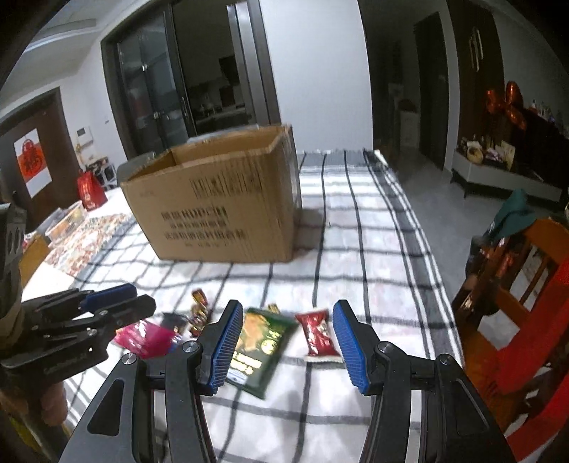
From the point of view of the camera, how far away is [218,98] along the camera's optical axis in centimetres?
313.1

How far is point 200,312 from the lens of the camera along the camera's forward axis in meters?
0.224

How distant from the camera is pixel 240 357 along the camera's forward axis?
0.180 meters

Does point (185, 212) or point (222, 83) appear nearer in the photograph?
point (185, 212)

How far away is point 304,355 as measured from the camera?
17.7cm

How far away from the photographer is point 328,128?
124.0 centimetres

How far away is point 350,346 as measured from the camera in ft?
0.255

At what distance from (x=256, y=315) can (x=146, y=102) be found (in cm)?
210.3

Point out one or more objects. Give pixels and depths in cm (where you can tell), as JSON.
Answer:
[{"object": "pink packet", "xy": [146, 337], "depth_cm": 18.3}, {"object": "open cardboard box", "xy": [221, 203], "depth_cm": 23.2}, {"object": "red bag", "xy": [91, 189]}, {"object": "green packet", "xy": [260, 346], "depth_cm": 18.7}, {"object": "dark red bar", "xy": [318, 335], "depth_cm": 18.6}]

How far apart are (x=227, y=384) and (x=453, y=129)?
2.721 metres

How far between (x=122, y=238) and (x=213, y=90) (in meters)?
3.866

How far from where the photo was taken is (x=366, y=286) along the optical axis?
237 millimetres

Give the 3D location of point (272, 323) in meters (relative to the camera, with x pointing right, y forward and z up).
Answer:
(-0.015, 0.205, -0.076)

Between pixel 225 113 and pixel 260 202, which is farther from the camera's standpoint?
pixel 225 113

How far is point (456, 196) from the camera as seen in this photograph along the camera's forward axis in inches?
64.03

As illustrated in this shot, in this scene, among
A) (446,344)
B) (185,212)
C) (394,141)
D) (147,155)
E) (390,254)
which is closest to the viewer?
(446,344)

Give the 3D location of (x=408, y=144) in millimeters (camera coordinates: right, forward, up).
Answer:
(1845, 2731, 1545)

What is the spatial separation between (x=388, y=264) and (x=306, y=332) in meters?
0.138
